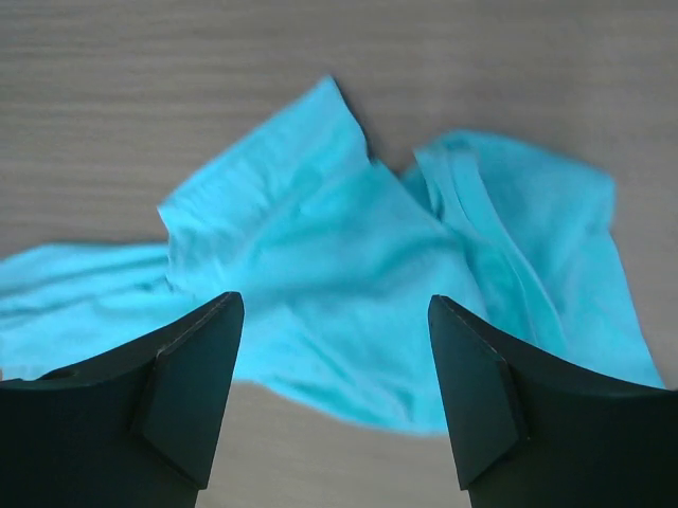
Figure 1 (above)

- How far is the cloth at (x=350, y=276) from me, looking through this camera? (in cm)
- 27.6 cm.
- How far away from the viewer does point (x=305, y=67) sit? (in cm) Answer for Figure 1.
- 27.5 cm.
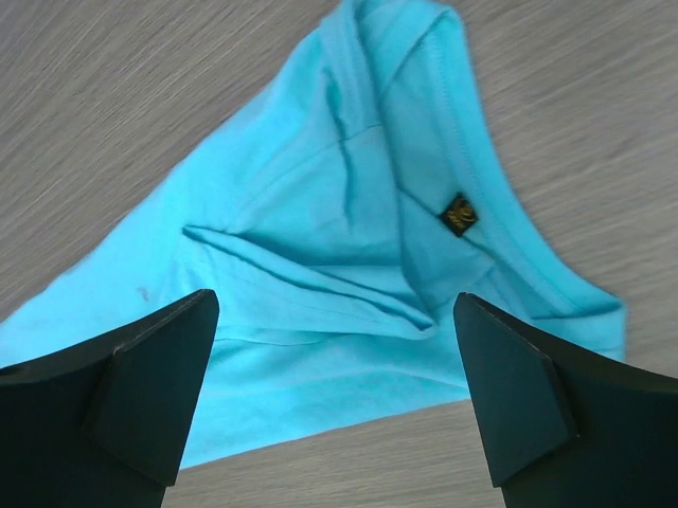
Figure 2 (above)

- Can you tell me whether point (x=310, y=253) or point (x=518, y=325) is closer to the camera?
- Point (x=518, y=325).
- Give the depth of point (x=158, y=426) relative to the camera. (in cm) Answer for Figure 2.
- 10.4 cm.
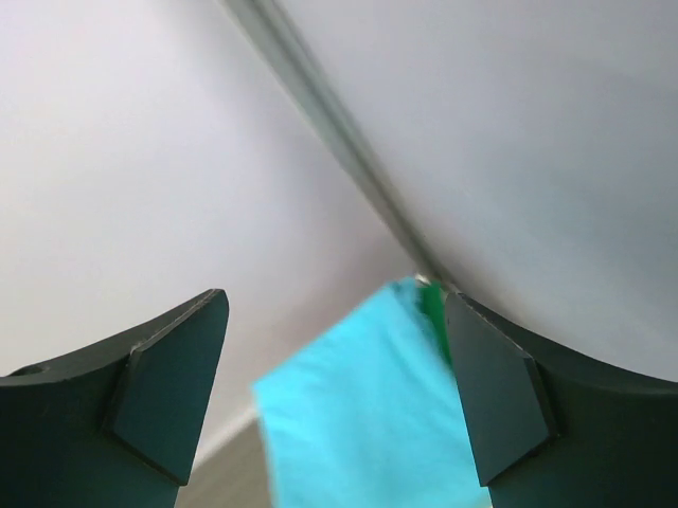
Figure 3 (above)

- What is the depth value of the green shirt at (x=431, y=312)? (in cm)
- 42.3 cm.
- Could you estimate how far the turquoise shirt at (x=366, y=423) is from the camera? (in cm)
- 39.3 cm.
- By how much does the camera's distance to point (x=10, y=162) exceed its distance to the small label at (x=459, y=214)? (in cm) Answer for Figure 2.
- 12.7 cm.
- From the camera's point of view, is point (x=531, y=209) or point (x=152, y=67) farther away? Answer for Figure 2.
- Point (x=152, y=67).
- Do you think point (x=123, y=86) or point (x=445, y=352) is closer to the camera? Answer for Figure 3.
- Point (x=123, y=86).
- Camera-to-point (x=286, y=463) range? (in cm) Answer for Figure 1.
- 34.1 cm.
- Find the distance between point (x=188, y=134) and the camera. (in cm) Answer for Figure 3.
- 36.4 cm.
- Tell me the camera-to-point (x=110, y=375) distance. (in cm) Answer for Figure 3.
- 7.7 cm.
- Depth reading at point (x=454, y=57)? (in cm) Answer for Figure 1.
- 25.1 cm.
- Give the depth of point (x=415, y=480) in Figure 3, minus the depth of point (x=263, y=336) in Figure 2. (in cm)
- 7.7 cm.
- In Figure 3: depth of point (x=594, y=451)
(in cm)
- 6.3 cm.
